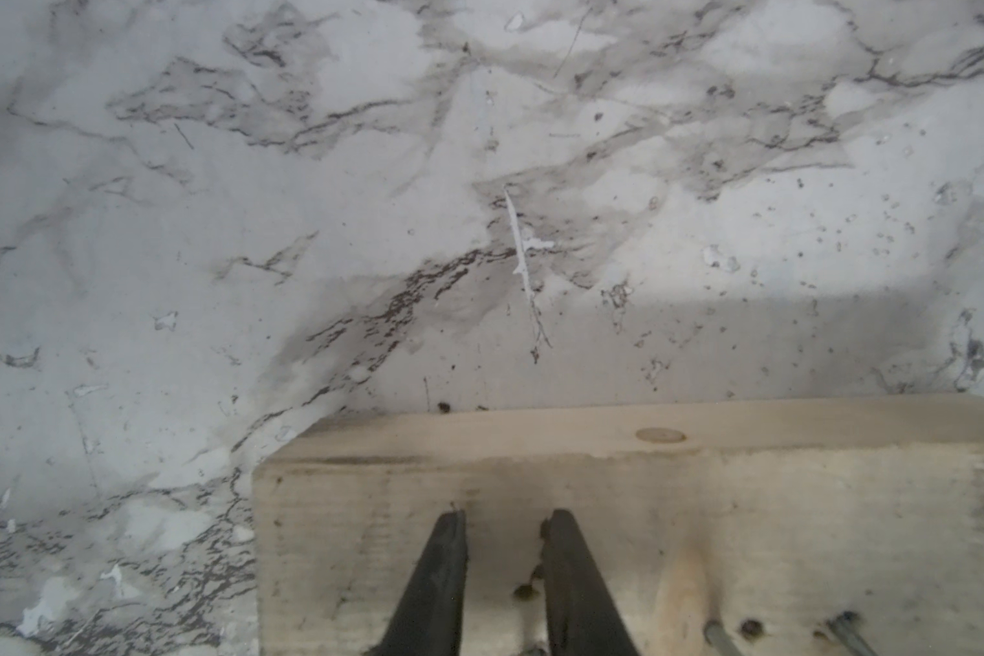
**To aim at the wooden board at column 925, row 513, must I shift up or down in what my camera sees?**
up

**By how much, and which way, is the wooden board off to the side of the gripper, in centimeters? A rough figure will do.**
right 8cm

